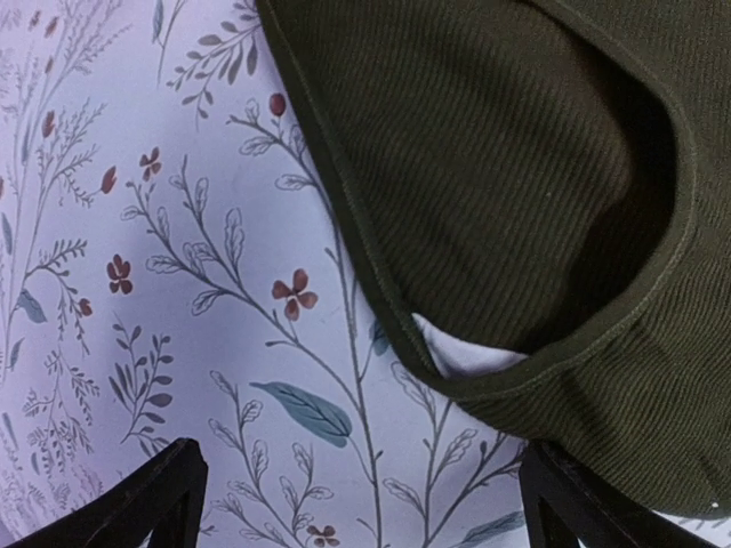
Input: From this vantage point, how far off is the spot at (323, 412) in millimetres? Reply in plain English.
Output: Approximately 111 millimeters.
Input: Would the spot at (227, 125) be farther from the viewpoint than the spot at (514, 131)?
Output: yes
Input: Camera-to-spot at (348, 395) range in millimetres? Reply in plain English.
Output: 109 millimeters.
Input: What distance separates the spot at (424, 272) from the camera in millimetres? Reply in plain English.
Output: Depth: 99 millimeters.
Input: How far apart, point to point, are the spot at (514, 131) and the spot at (424, 272) in millimetres? Reply in plain English.
Output: Around 43 millimeters.
